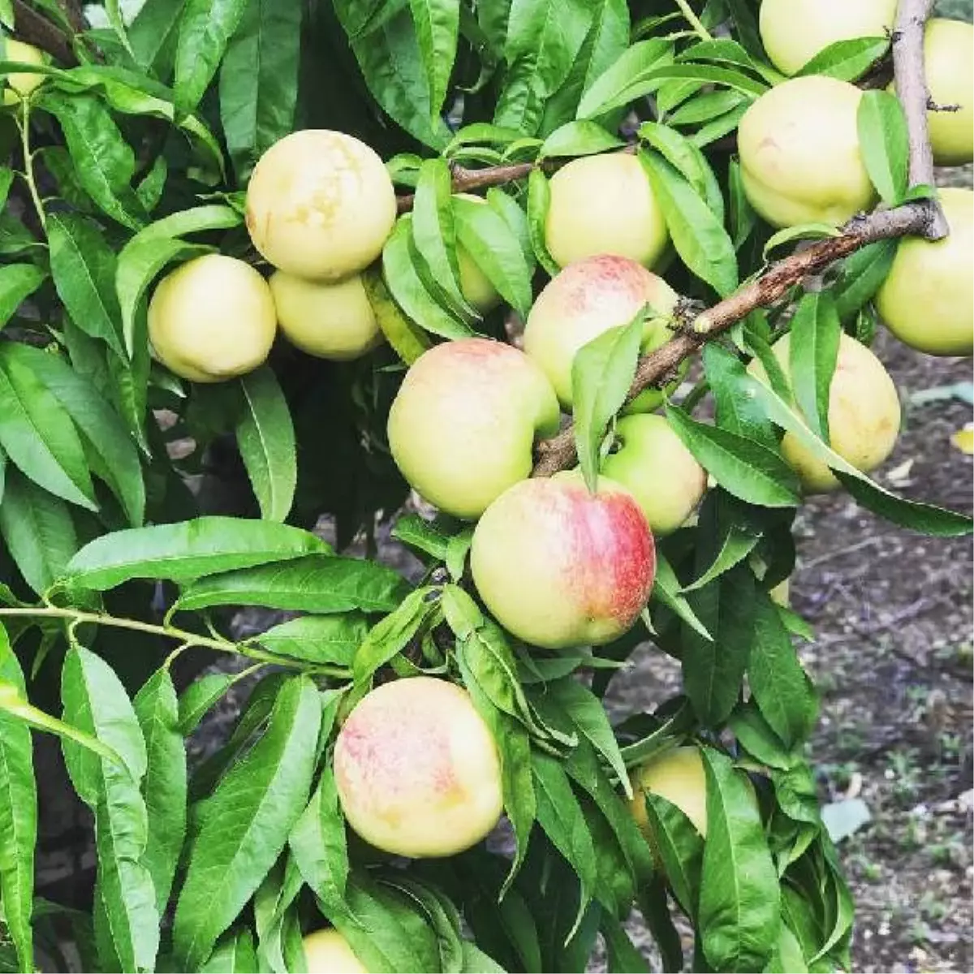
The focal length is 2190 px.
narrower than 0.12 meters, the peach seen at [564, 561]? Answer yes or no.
yes
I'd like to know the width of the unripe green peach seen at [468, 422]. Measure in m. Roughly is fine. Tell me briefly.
roughly 0.07 meters
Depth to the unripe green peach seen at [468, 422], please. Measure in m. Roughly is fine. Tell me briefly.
I'd estimate 0.82 meters.
